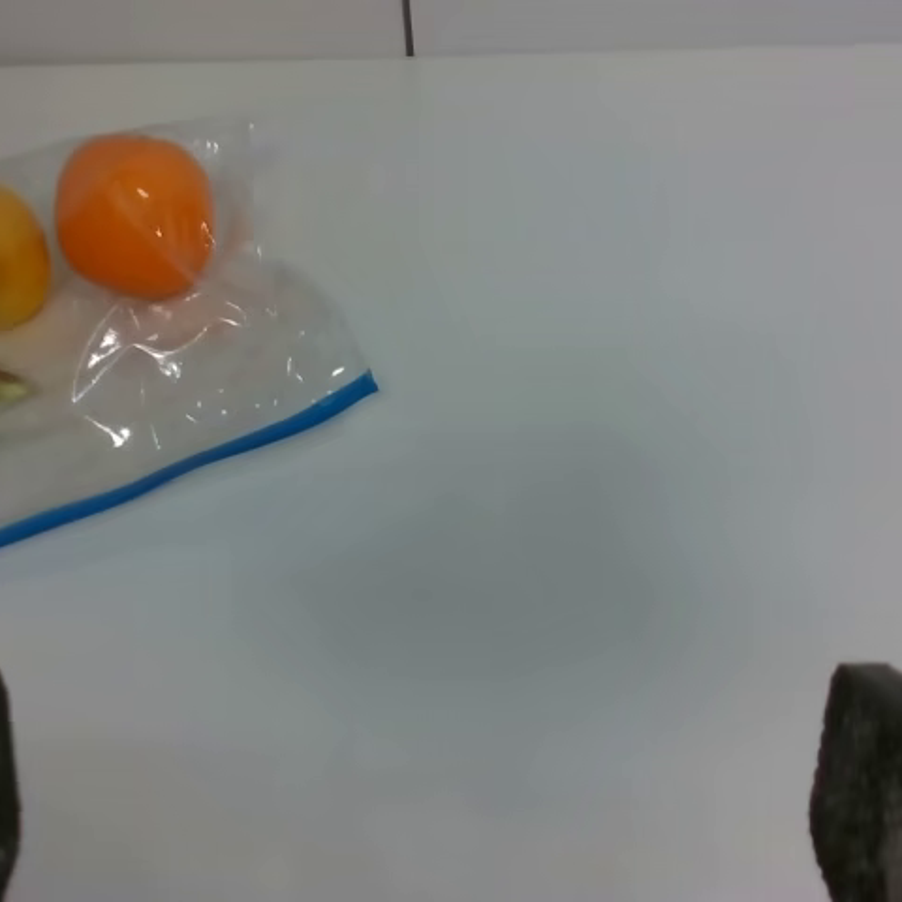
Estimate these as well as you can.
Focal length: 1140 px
Q1. is the zipper strip @ (x=94, y=504) more right than the gripper fingers
(A) Yes
(B) No
A1. (B) No

Q2. What is the forward (approach-axis) distance from the jaw tips to the bag @ (x=177, y=367)?
(A) 164.1 cm
(B) 39.3 cm
(C) 101.9 cm
(D) 63.3 cm
A2. (B) 39.3 cm

Q3. How much lateral travel brings the tool tip in line with the bag @ (x=177, y=367)?
(A) right: 8.0 cm
(B) left: 8.0 cm
A3. (B) left: 8.0 cm

